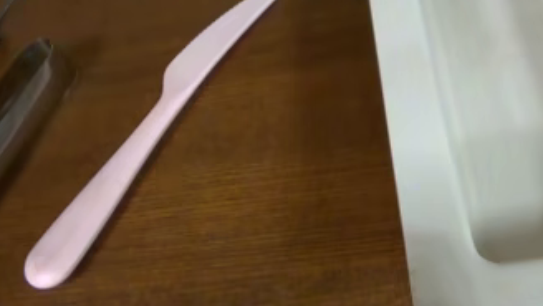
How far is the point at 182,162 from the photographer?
241 mm

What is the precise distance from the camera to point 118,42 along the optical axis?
0.293 meters

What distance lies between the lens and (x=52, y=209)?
0.813ft

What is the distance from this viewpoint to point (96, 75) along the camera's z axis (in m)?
0.284

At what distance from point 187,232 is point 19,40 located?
16.9 cm

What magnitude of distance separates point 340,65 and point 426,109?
0.083 m

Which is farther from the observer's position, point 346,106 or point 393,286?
point 346,106

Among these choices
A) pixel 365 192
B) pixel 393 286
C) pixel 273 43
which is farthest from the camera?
pixel 273 43

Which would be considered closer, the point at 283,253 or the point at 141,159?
the point at 283,253

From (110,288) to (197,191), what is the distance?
0.165 ft

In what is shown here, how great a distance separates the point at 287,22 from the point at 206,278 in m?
0.131

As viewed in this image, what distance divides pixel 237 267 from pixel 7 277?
9.9 centimetres

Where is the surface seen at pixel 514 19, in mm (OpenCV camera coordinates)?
(110, -61, 231)

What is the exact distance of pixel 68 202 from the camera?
0.813 ft

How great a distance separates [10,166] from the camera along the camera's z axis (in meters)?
0.266

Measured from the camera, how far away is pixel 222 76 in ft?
0.856

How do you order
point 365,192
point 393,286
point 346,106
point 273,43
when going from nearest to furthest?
point 393,286
point 365,192
point 346,106
point 273,43

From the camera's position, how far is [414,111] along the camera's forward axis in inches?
6.67

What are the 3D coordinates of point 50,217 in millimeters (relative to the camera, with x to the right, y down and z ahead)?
(-94, 28, 246)

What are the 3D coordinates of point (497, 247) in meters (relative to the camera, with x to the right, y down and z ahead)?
(0.080, 0.034, 0.183)

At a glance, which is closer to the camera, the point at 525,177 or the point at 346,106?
the point at 525,177

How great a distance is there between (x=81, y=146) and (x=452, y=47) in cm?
17.6

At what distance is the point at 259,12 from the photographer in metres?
0.274
